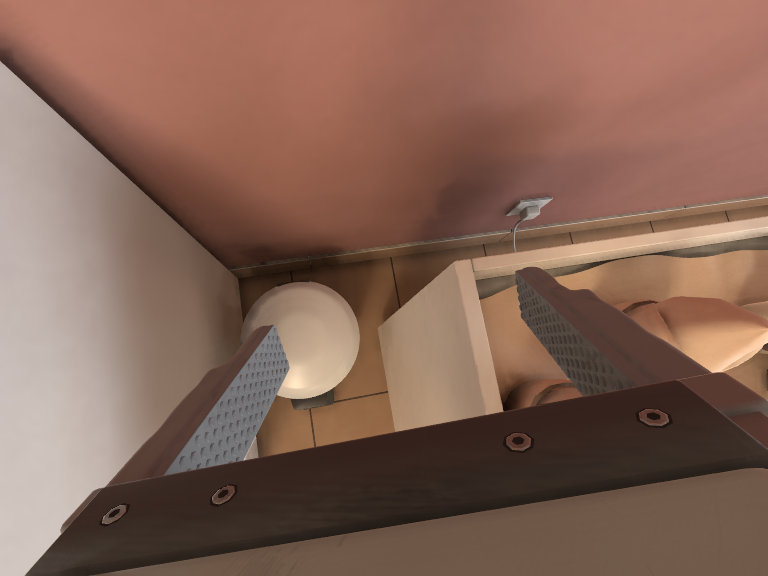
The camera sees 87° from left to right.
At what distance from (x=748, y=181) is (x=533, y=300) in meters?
1.398

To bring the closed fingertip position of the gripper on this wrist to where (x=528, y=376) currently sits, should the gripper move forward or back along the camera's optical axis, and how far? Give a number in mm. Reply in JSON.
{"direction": "forward", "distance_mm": 258}

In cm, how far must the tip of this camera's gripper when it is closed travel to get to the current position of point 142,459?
11.0

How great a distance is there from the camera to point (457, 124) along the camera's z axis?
56.8 cm

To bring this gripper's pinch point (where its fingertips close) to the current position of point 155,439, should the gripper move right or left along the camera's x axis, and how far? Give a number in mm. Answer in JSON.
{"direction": "left", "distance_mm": 70}

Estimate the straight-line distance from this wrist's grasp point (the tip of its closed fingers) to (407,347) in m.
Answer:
0.542

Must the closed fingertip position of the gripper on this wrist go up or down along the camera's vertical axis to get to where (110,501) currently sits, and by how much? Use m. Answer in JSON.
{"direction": "down", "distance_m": 0.024}

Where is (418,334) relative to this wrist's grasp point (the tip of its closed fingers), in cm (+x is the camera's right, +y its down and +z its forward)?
(4.7, 5.6, 42.9)

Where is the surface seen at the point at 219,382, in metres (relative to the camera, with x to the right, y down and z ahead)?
(-0.057, 0.033, 0.139)

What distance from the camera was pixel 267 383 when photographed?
164mm

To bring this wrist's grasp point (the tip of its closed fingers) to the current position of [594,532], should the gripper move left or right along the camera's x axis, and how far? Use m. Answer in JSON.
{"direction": "right", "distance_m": 0.018}

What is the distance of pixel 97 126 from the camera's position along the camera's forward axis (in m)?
0.443

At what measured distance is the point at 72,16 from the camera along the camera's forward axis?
1.034 ft

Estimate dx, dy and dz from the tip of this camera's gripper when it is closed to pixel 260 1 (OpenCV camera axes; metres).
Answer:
(-0.108, -0.251, 0.145)

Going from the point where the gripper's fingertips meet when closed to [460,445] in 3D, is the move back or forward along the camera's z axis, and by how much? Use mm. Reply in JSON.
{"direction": "back", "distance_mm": 119}

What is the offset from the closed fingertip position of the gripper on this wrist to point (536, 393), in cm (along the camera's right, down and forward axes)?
(13.9, 8.5, 19.7)

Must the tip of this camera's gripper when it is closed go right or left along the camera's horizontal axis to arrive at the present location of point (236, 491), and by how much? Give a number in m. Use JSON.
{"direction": "left", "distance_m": 0.031}

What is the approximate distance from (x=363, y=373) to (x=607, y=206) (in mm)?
831

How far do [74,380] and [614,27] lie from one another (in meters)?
0.644

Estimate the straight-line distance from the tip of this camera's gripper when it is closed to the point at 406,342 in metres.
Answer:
0.542
